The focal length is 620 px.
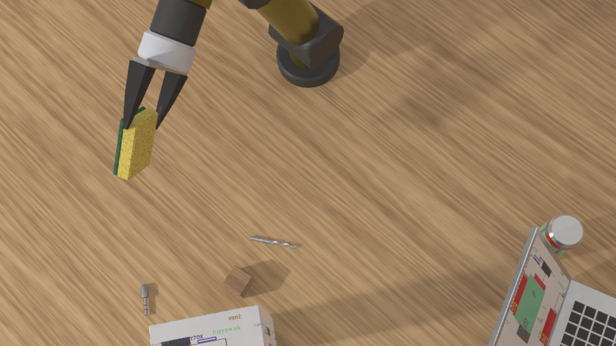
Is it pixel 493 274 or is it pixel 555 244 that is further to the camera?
pixel 493 274

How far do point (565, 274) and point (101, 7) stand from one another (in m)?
0.996

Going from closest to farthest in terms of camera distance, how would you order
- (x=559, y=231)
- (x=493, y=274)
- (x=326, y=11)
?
(x=559, y=231), (x=493, y=274), (x=326, y=11)

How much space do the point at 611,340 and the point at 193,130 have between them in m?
0.792

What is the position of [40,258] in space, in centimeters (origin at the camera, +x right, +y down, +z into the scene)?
(-46.7, 15.0, 108.2)

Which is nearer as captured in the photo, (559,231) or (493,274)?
(559,231)

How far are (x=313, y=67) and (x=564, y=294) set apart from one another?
564mm

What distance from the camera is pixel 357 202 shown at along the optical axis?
1088 mm

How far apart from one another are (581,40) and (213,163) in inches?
28.64

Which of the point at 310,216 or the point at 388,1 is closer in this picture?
the point at 310,216

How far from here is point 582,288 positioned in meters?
1.012

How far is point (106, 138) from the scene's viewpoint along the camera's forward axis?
1.150m

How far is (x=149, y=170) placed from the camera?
44.31 inches

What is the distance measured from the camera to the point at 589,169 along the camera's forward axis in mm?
1088

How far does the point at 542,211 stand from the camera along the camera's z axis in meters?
1.068

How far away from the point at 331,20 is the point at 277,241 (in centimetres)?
38.8

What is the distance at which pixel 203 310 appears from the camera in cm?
104.1

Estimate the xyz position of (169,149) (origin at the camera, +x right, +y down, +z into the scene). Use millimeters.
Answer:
(-254, -44, 1137)

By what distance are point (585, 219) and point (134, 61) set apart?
77.9 centimetres

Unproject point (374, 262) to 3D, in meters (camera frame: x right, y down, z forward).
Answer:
(0.113, 0.153, 1.053)

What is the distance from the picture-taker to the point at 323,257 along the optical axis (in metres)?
1.060

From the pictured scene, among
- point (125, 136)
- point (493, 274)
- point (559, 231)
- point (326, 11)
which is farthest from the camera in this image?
point (326, 11)

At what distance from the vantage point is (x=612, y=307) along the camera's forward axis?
1.001 metres
